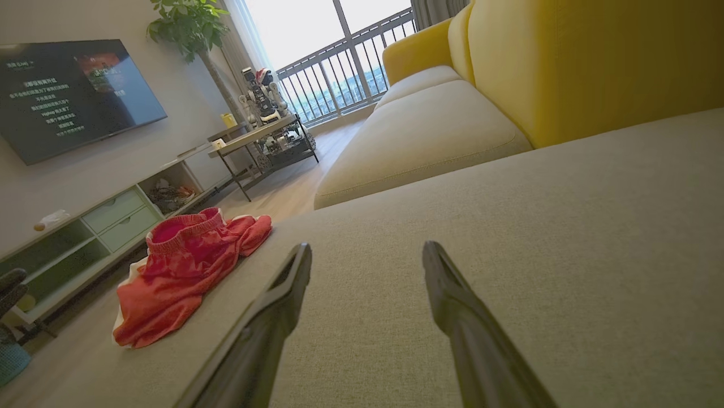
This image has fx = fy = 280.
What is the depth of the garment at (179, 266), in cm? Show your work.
True span ~ 12.5 cm
Edge pixels: (147, 235), (206, 292)
Span in the image = sqrt((206 - 147)**2 + (292 - 235)**2) = 82 px
Depth = focal length * true span / span in the image = 280 * 12.5 / 82 = 42.7 cm
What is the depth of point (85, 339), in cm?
134.2
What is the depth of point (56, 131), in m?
1.943
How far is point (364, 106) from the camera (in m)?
4.001
